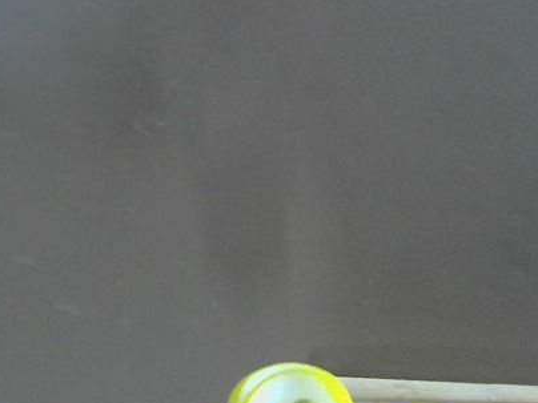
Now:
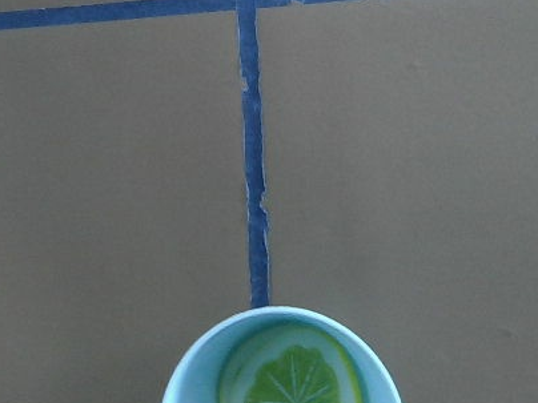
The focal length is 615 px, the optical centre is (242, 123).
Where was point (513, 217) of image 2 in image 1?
out of view
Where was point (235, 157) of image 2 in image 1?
out of view
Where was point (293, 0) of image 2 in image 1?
out of view
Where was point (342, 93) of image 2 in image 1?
out of view
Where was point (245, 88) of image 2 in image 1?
out of view
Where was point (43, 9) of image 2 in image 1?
out of view
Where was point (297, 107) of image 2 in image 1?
out of view
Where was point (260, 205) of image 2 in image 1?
out of view
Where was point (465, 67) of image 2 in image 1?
out of view
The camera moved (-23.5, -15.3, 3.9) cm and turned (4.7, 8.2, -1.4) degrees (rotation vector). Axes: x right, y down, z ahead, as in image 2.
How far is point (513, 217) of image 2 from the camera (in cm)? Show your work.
Same point in image 1: out of view, so can't triangulate
Estimated depth ≈ 27.8 cm
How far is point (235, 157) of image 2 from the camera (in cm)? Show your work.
Same point in image 1: out of view, so can't triangulate
Estimated depth ≈ 29.5 cm
